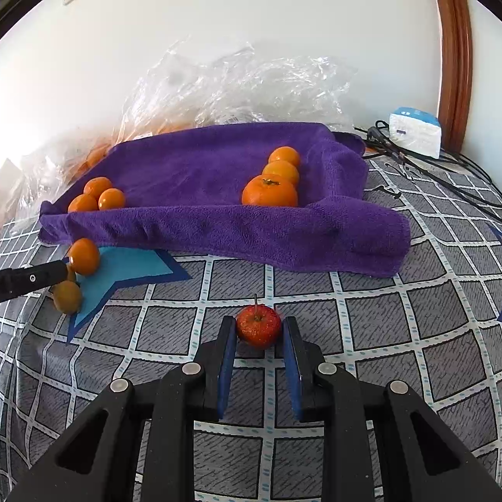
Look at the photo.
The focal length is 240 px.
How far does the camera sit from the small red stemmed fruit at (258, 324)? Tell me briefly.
Along the camera's viewing axis, the small red stemmed fruit at (258, 324) is 10.9 cm out.
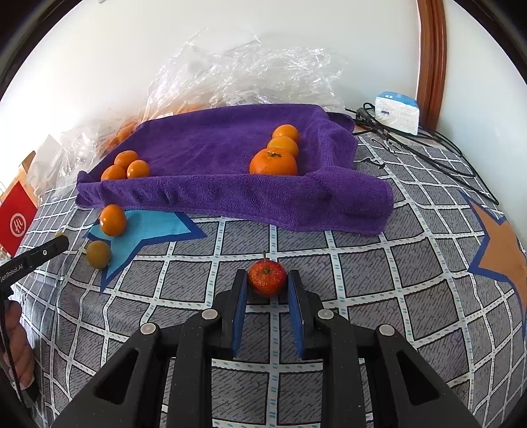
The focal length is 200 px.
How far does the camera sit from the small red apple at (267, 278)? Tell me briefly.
Along the camera's viewing axis, the small red apple at (267, 278) is 10.9 cm out.
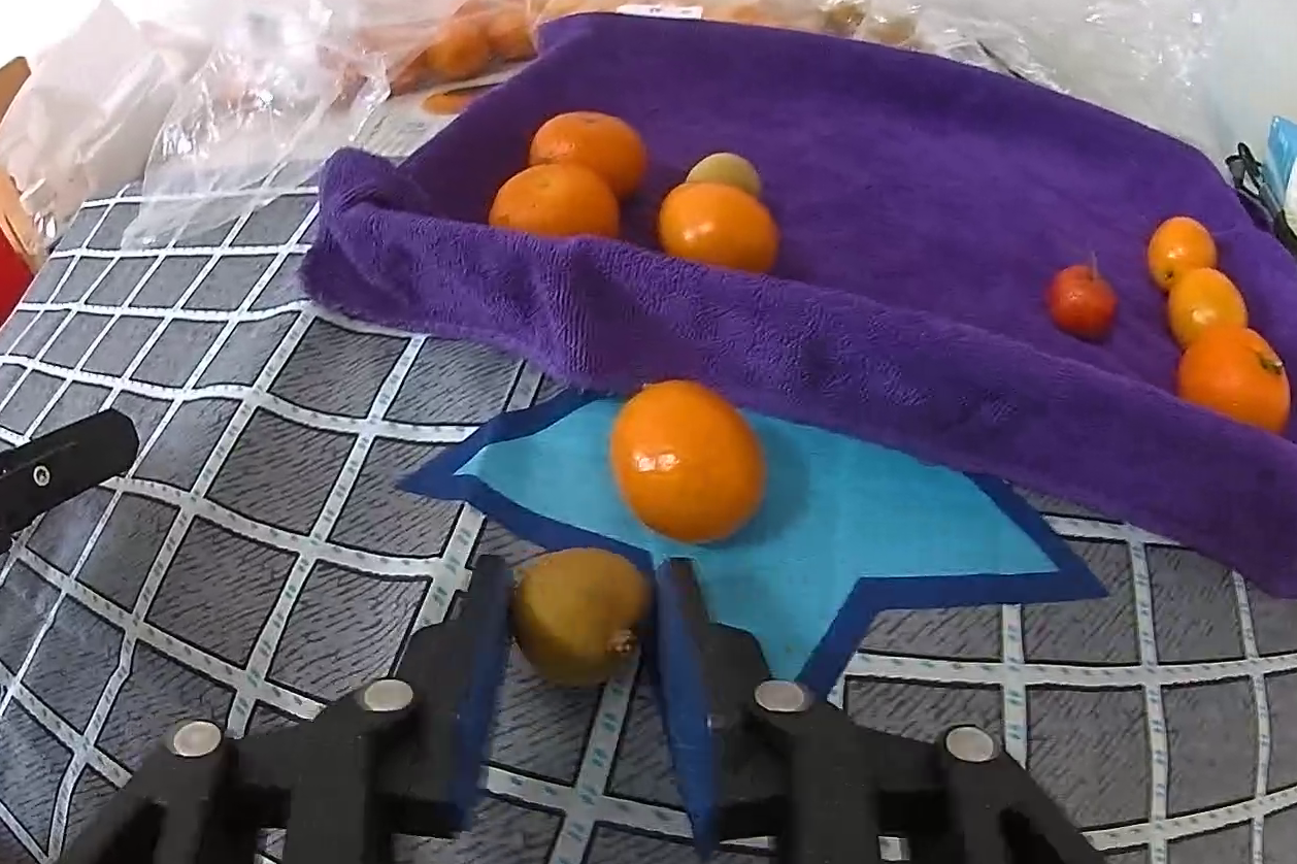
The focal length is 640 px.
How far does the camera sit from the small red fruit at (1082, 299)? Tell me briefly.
Along the camera's viewing axis, the small red fruit at (1082, 299) is 14.7 cm out.
